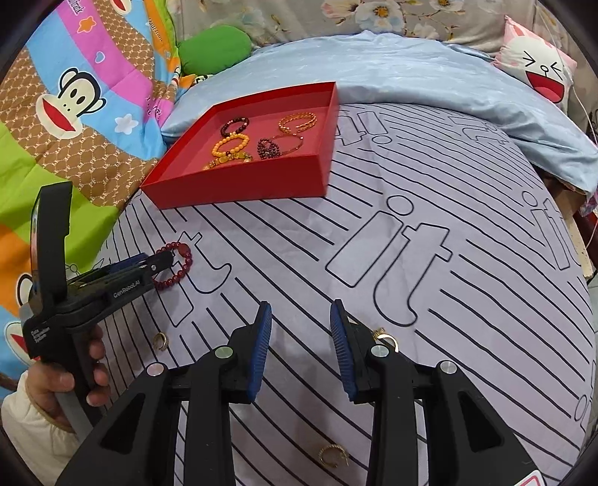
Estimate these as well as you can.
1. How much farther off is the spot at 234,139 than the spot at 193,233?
Approximately 4.2 inches
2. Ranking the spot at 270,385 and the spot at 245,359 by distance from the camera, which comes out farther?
The spot at 270,385
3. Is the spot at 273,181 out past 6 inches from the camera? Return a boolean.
True
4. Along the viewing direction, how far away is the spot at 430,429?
Approximately 1.9 inches
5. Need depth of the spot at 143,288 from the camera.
Approximately 5.6 inches
